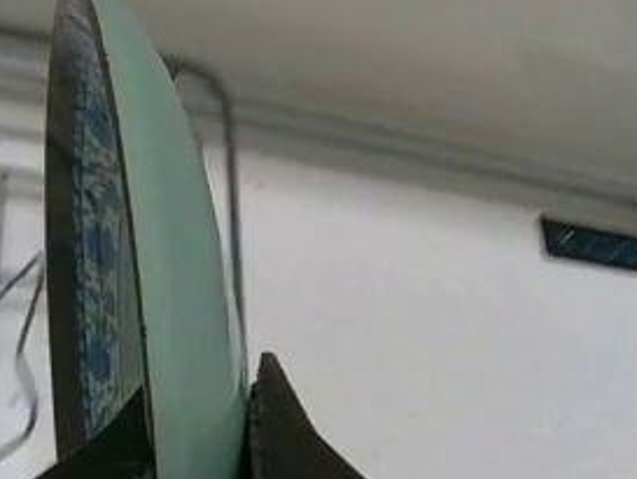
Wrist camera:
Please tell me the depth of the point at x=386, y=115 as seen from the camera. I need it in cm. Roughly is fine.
60 cm
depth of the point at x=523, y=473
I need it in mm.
550 mm
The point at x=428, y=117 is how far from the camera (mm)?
609 mm
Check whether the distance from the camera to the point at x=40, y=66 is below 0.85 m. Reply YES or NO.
YES
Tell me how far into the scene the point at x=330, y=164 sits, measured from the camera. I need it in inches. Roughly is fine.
23 in
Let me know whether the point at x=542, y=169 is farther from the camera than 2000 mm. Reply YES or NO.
NO
